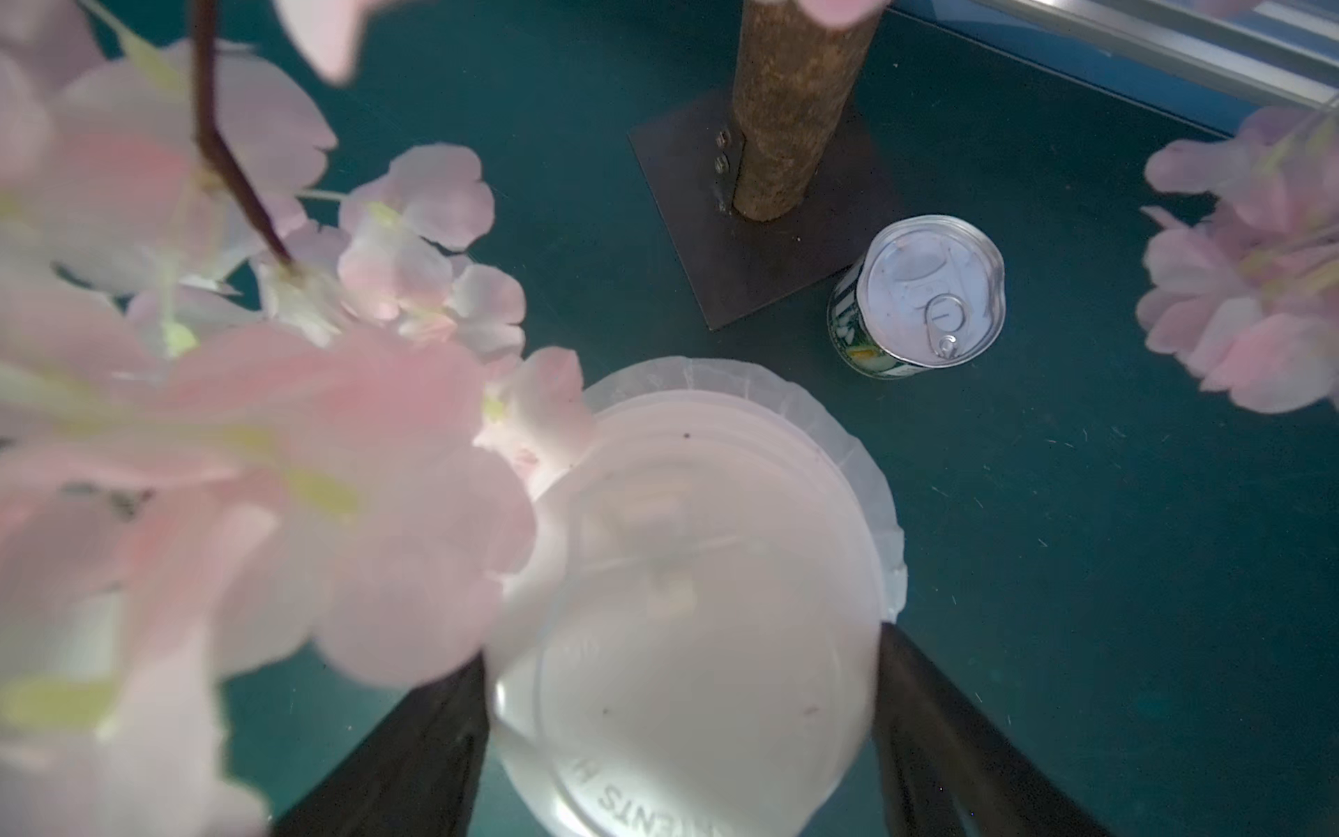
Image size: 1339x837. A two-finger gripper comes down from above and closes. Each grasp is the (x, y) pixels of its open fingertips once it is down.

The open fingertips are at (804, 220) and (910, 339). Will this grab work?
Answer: No

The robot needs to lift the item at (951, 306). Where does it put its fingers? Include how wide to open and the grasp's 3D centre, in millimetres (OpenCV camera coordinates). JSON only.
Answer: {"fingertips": [[858, 242], [949, 379]], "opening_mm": 90, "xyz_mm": [136, -51, 271]}

